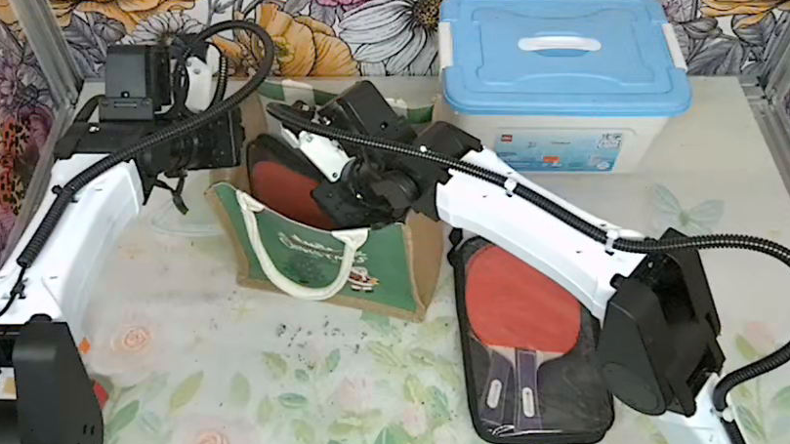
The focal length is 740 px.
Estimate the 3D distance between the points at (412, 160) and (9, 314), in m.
0.32
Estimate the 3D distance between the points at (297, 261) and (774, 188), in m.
0.72
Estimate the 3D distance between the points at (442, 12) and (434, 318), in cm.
43.9
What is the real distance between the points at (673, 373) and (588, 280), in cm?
9.6
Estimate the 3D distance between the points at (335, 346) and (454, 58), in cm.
41.6
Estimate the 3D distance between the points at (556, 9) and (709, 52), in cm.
30.3
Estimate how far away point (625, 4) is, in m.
1.11
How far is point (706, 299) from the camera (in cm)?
58.6
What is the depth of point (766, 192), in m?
1.11
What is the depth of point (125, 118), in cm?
68.3
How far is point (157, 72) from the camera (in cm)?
70.7
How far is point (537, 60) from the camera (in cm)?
103.6
